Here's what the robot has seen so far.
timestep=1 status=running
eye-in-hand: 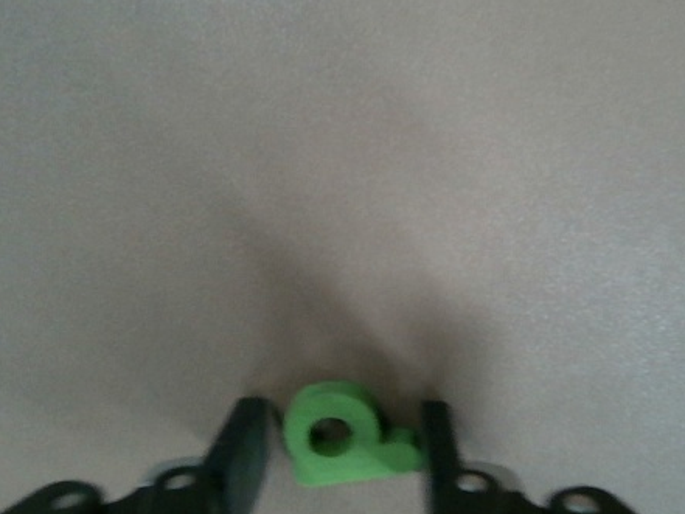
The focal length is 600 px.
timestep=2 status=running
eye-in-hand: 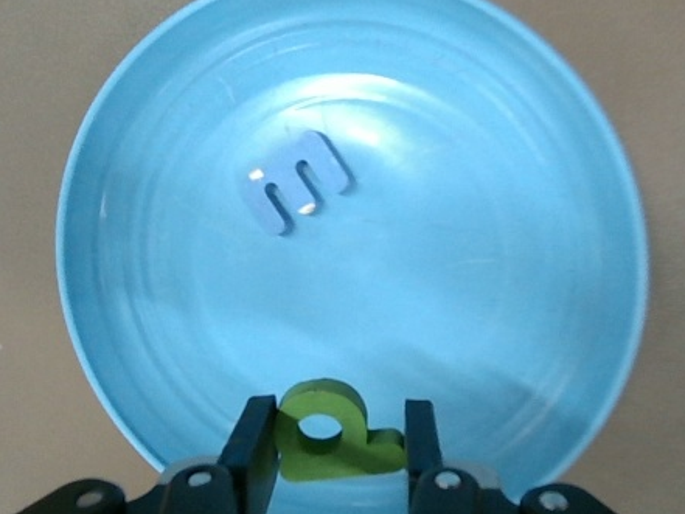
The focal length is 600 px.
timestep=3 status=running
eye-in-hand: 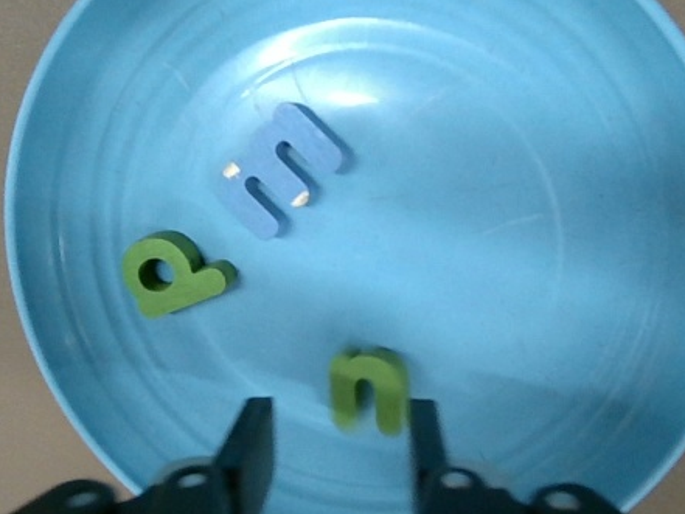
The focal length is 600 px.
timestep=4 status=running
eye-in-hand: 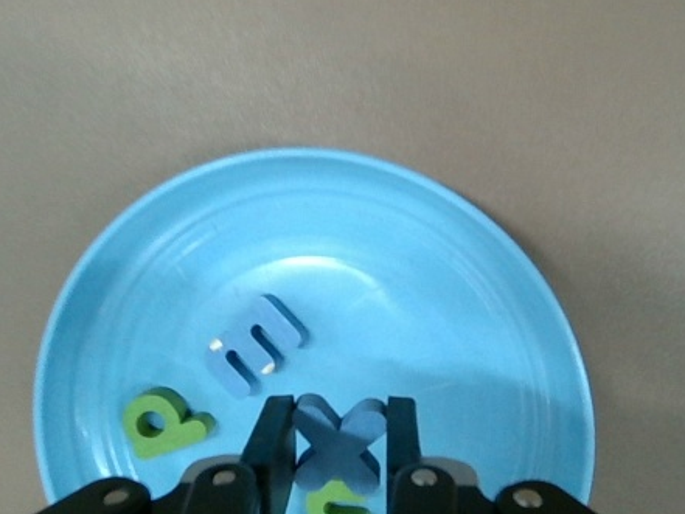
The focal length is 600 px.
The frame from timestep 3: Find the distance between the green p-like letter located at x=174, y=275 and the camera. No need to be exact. Its depth is about 0.19 m.
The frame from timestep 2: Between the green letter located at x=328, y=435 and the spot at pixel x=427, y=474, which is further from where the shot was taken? It's the green letter located at x=328, y=435.
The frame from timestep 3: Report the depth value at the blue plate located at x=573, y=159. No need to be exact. Approximately 0.16 m.
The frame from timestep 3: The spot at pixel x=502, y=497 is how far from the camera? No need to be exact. Roughly 0.12 m from the viewpoint.
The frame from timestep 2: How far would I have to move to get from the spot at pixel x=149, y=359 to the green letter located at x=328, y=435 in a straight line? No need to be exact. It comes to 0.11 m.
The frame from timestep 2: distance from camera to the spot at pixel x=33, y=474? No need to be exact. I'd say 0.27 m.
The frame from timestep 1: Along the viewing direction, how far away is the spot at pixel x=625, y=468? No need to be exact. Its depth is about 0.15 m.
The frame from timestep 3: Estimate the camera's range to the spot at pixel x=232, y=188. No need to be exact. The spot at pixel x=232, y=188 sits about 0.17 m away.
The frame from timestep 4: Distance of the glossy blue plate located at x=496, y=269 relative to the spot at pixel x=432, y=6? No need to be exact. approx 0.10 m
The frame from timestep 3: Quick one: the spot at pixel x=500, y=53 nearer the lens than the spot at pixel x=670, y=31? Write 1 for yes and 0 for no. 0
